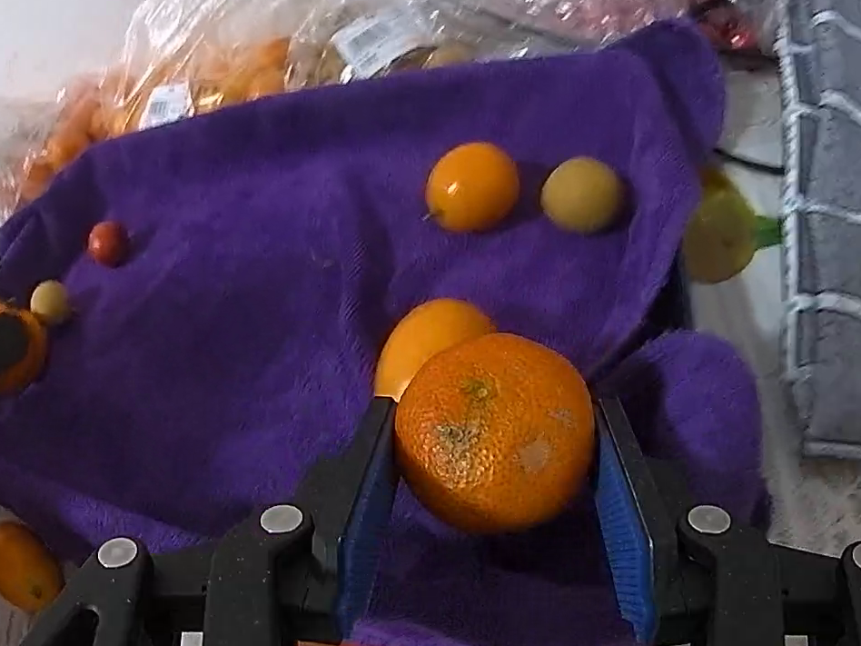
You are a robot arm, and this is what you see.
Give me the width of the mandarin at (x=494, y=432), please. Tell me briefly.
Close to 0.038 m.

